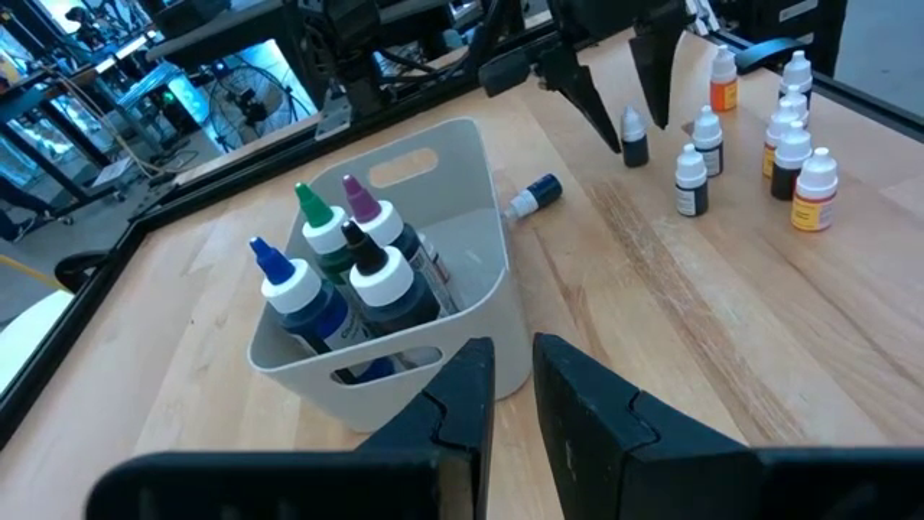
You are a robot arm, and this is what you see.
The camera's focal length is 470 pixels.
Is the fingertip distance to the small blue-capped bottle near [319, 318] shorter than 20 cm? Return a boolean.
true
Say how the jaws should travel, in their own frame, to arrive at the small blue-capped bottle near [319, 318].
8.4 cm left / 5.1 cm down / 11.6 cm forward
